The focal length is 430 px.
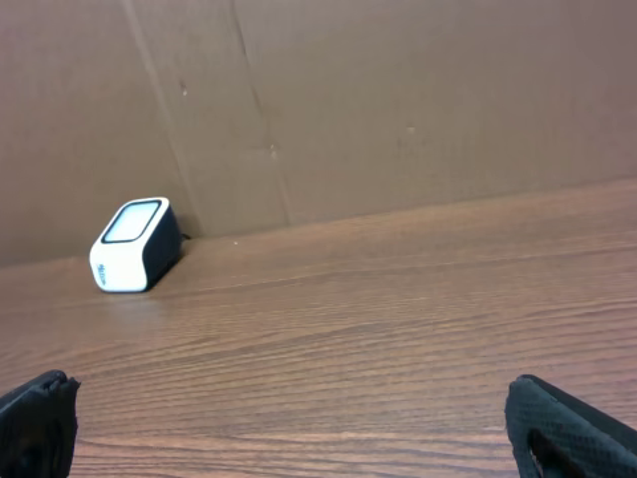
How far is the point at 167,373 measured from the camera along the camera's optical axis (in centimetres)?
40.1

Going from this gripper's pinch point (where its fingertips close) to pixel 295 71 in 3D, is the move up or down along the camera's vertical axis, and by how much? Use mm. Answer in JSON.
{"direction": "up", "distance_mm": 252}

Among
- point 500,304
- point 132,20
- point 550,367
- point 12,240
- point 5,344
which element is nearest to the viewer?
point 550,367

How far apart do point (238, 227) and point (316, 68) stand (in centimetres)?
26.6

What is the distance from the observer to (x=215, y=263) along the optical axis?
1.936ft

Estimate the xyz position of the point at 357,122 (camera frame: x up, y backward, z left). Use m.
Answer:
(0.154, -0.574, -0.051)

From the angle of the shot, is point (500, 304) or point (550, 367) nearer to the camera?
point (550, 367)

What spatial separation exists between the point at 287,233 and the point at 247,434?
35.0 centimetres

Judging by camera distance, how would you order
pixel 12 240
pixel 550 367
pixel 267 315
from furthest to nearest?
pixel 12 240, pixel 267 315, pixel 550 367

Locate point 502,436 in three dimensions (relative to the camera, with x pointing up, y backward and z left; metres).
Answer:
(-0.126, -0.278, -0.117)

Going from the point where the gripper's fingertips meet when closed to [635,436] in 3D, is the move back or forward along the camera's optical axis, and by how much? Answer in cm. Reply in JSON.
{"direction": "back", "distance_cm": 2.6}

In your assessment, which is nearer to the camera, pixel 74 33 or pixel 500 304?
pixel 500 304

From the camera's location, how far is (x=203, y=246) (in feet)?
2.16

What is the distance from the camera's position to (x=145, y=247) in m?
0.55

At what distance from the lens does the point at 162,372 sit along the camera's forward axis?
40.5 centimetres

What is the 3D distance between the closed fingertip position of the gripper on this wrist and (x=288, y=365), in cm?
29.4

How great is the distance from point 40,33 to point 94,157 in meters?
0.18

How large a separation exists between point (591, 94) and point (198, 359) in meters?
0.54

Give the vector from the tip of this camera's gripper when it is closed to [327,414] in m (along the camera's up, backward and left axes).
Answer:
(-0.097, -0.227, -0.010)

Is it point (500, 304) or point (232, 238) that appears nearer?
point (500, 304)

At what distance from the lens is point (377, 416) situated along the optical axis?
0.31m

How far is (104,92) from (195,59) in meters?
0.15

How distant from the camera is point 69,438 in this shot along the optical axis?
0.09 metres

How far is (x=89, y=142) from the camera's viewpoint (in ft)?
2.12

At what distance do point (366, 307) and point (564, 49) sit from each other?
0.38 meters

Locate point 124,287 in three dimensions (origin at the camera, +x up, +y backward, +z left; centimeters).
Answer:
(-6.4, -56.1, 25.8)

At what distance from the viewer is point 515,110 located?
54.0 centimetres
